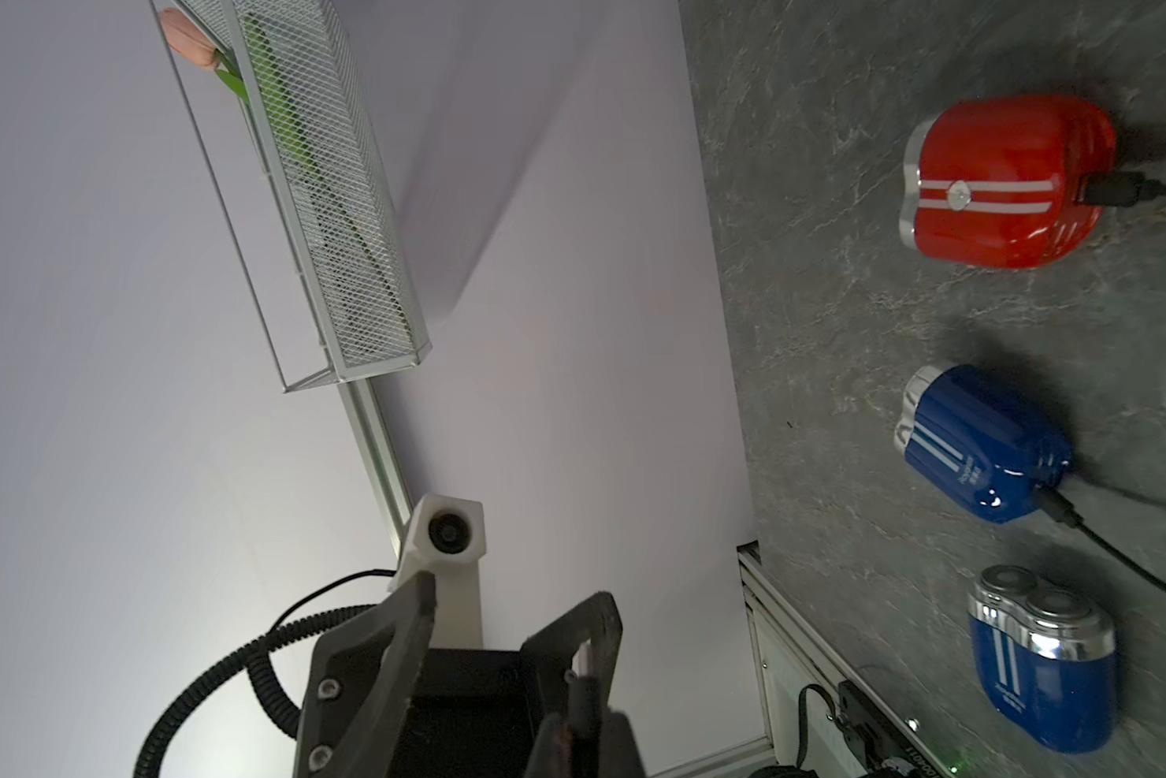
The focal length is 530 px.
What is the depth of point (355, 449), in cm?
57.4
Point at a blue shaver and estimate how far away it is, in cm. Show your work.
Location: (1042, 635)
Edge pixels: (1042, 580), (1042, 744)
Span in pixels = 744 - 580 = 164 px
Actual span: about 7.0 cm
Depth = focal length * actual span / span in pixels = 530 * 7.0 / 164 = 22.6 cm
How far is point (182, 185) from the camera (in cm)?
49.1
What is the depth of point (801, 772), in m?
0.40
